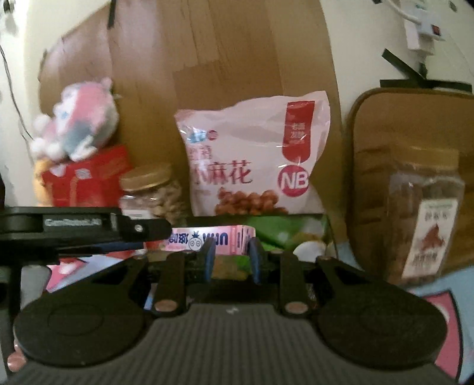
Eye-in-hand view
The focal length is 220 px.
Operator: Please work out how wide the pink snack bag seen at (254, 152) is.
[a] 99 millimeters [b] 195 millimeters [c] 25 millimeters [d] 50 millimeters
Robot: [b] 195 millimeters
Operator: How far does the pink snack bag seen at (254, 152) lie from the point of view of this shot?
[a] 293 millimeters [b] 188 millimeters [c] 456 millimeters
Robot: [a] 293 millimeters
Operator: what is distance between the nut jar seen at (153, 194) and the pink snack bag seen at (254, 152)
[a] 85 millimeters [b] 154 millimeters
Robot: [b] 154 millimeters
